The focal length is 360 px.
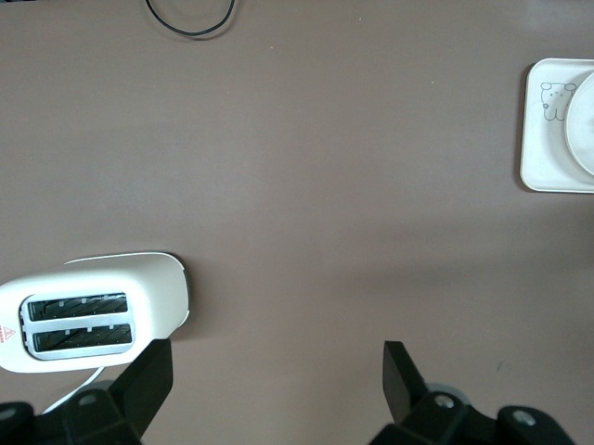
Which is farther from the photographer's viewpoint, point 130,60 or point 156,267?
point 130,60

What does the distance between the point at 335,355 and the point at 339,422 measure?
123 millimetres

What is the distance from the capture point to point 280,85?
0.599 meters

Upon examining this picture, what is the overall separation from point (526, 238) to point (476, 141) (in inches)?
7.55

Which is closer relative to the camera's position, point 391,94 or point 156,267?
point 156,267

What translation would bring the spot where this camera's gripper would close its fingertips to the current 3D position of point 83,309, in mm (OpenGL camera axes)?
(-289, -53, -331)

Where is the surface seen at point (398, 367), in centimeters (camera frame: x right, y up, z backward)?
(3.5, -5.0, -12.6)

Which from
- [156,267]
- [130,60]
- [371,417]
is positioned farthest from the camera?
[371,417]

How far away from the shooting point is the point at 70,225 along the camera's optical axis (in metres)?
0.606

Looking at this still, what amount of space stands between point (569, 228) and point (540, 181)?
10.1 centimetres

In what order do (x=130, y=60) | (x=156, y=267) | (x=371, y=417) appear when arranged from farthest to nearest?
1. (x=371, y=417)
2. (x=130, y=60)
3. (x=156, y=267)

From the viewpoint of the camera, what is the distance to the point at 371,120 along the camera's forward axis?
0.605 meters

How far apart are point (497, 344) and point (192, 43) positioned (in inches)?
29.08

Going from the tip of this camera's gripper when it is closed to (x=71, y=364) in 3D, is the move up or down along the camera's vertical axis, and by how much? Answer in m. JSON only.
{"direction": "down", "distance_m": 0.123}

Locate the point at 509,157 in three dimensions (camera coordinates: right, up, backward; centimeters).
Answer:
(35.9, 11.9, -61.4)

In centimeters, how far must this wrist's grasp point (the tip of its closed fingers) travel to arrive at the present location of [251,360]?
49.8

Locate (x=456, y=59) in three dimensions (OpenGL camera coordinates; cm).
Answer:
(26.4, 28.2, -60.2)

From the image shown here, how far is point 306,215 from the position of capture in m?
0.613

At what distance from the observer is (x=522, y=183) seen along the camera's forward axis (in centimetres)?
61.7

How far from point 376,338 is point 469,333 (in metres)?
0.165

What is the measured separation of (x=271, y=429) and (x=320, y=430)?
0.087 meters

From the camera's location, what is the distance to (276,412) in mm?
632

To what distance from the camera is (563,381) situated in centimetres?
63.9

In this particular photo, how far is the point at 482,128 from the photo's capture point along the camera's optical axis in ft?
2.001

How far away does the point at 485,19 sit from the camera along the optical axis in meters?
0.599

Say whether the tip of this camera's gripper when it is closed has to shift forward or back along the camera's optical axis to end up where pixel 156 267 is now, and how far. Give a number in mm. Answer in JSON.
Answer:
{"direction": "forward", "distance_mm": 362}
